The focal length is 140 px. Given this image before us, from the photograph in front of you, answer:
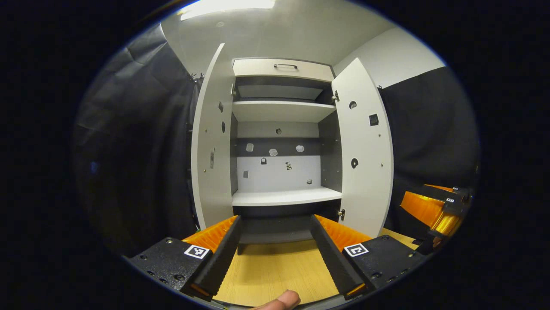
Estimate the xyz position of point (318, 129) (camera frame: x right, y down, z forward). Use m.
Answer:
(0.277, -0.197, 0.824)

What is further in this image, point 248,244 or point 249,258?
point 248,244

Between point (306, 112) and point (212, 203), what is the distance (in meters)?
0.595

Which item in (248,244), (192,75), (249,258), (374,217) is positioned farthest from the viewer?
(192,75)

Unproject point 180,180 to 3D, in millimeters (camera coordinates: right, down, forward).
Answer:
(-644, 181, 769)

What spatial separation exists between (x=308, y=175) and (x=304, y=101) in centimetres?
54.7

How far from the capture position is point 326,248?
8.6 centimetres

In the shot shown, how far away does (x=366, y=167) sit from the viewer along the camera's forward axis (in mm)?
382

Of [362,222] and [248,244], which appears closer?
[362,222]

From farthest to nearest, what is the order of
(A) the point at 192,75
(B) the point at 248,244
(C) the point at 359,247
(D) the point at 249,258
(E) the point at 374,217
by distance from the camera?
1. (A) the point at 192,75
2. (B) the point at 248,244
3. (D) the point at 249,258
4. (E) the point at 374,217
5. (C) the point at 359,247

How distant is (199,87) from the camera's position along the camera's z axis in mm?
933

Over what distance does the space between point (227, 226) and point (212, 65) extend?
1.295 feet

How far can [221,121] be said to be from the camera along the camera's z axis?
0.401 m

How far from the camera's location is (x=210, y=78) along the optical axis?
0.260m

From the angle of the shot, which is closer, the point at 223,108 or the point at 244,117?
the point at 223,108

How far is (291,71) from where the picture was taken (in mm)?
533

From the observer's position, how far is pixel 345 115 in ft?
1.598

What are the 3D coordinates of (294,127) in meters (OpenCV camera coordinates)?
(0.122, -0.201, 0.810)

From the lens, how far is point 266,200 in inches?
21.48

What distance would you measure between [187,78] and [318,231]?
1.268 m

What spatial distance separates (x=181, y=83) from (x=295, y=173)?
1.091 metres

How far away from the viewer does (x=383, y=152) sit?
304mm

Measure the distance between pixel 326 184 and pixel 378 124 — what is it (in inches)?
20.21
